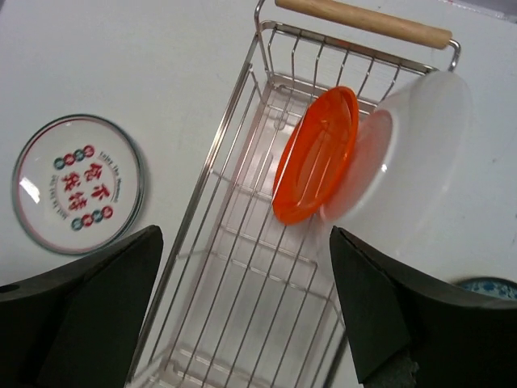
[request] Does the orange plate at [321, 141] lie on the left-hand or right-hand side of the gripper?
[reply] Pretty sure it's right.
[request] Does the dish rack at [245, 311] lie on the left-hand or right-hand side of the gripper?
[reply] Pretty sure it's left.
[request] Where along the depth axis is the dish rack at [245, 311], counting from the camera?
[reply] About 41.5 cm from the camera.
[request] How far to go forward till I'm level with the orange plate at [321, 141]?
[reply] The orange plate at [321, 141] is 18.8 cm ahead.
